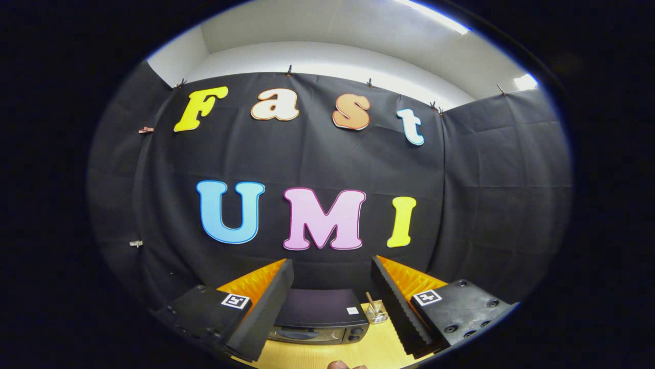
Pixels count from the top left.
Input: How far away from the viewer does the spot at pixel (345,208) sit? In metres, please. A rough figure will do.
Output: 0.73 m
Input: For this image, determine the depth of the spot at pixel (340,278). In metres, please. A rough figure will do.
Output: 0.70 m
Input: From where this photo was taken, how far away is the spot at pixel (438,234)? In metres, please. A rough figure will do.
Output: 0.83 m
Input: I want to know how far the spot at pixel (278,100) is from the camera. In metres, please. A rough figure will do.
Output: 0.70 m
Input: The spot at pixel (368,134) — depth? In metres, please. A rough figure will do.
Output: 0.79 m
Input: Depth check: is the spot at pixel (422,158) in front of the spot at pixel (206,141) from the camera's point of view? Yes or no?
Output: no
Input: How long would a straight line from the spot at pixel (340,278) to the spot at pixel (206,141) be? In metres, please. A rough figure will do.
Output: 1.03 m
